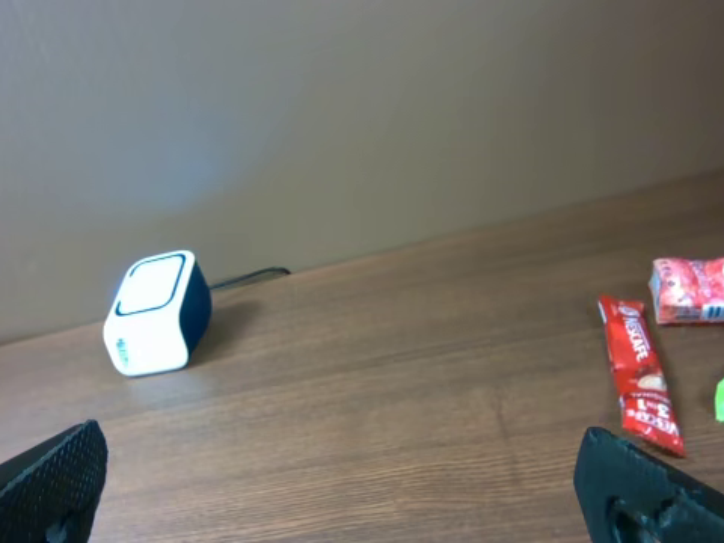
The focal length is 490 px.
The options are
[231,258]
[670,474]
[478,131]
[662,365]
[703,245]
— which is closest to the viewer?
[670,474]

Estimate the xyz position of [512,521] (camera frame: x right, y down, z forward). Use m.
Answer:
(0.083, 0.139, 0.274)

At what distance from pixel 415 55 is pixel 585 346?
1.148 ft

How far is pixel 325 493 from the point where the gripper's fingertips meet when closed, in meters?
0.253

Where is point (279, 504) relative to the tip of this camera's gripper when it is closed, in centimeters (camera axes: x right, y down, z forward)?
(-5.0, 12.0, 22.7)

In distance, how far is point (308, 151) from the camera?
1.902ft

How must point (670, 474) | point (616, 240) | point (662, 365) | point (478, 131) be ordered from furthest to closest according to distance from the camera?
point (478, 131)
point (616, 240)
point (662, 365)
point (670, 474)

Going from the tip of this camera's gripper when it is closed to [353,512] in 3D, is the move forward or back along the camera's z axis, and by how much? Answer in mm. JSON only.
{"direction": "forward", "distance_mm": 208}

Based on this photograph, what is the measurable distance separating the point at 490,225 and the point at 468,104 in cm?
15.5

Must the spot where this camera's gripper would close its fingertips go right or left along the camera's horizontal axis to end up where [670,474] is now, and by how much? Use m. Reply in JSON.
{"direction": "right", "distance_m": 0.050}

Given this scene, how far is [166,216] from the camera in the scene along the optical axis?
61.2cm

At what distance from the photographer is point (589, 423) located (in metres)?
0.321

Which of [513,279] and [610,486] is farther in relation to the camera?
[513,279]

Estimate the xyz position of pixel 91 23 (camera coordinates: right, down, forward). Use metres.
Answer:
(-0.291, -0.266, 0.507)

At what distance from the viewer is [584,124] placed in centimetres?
57.8

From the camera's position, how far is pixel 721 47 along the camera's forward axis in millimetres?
546

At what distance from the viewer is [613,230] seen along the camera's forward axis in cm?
54.1

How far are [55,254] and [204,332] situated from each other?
0.844 ft

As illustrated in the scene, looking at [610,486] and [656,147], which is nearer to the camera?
[610,486]

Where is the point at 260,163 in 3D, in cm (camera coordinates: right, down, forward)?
(-12.3, -13.0, 58.5)

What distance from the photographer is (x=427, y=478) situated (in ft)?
1.027

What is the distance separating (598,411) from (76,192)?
60.7cm

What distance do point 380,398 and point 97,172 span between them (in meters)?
0.448

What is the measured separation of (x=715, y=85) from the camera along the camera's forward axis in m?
0.565

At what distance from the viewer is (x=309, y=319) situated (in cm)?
53.1

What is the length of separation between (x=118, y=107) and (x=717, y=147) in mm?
708

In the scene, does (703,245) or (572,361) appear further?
(703,245)
